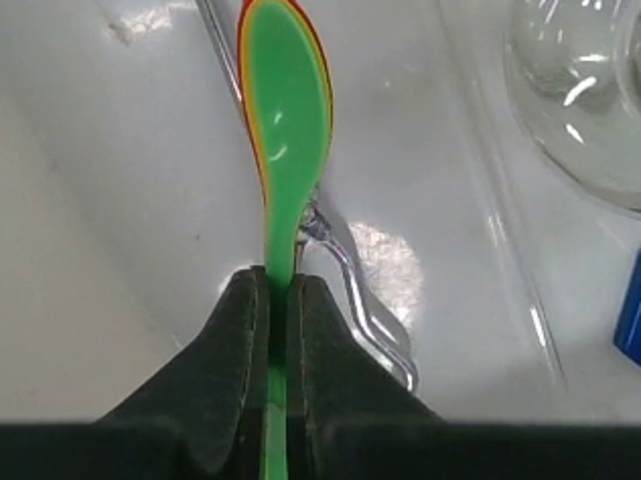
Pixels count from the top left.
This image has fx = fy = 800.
[INFO] camera-to-pixel [295, 17] distance (inches): 4.8
[INFO] camera-to-pixel [341, 412] distance (inches): 3.3
[INFO] camera-to-pixel [211, 120] distance (inches): 8.4
[INFO] camera-to-pixel [398, 369] distance (inches): 9.6
[INFO] camera-to-pixel [441, 33] distance (inches): 8.2
[INFO] camera-to-pixel [400, 272] distance (inches): 9.1
